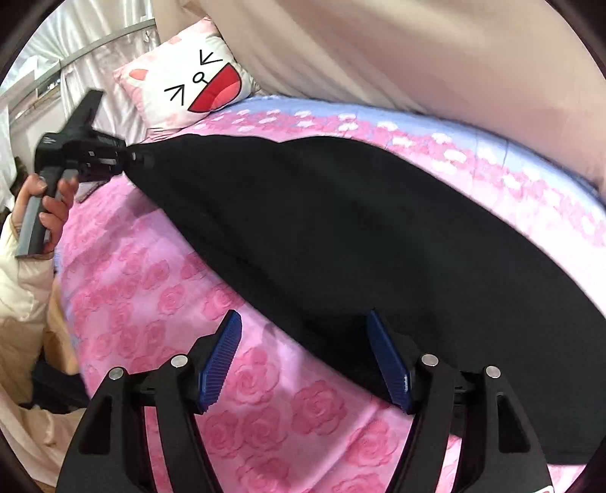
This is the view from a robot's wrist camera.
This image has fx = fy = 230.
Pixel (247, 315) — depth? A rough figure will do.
Approximately 0.16 metres
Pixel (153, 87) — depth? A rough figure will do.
Approximately 0.43 metres
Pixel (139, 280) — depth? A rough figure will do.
Approximately 0.20 metres
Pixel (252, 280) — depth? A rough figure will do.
Approximately 0.17 metres
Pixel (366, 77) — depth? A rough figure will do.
Approximately 0.36 metres
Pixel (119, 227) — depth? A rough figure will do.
Approximately 0.27 metres
